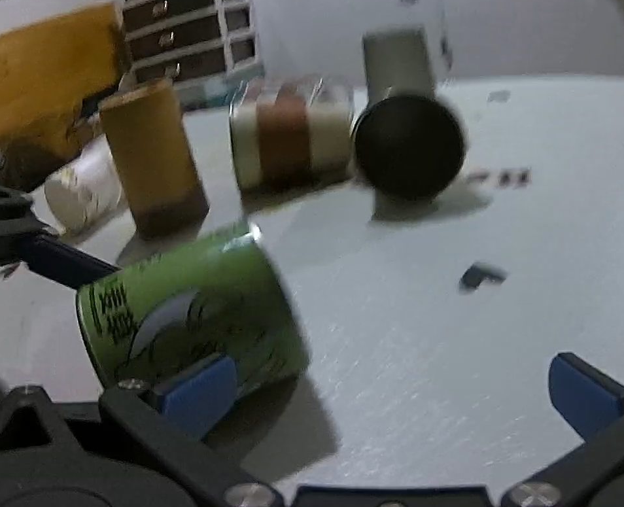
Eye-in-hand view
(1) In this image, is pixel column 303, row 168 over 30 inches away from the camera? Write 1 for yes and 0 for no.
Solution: 0
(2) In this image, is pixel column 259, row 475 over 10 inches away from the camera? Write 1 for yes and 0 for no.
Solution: 0
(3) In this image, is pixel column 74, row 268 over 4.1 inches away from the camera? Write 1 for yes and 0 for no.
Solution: 1
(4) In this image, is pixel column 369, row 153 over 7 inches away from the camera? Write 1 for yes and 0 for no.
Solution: 1
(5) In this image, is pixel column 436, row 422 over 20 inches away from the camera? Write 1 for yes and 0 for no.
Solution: 0
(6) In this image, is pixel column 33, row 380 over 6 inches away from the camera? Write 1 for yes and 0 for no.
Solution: 1
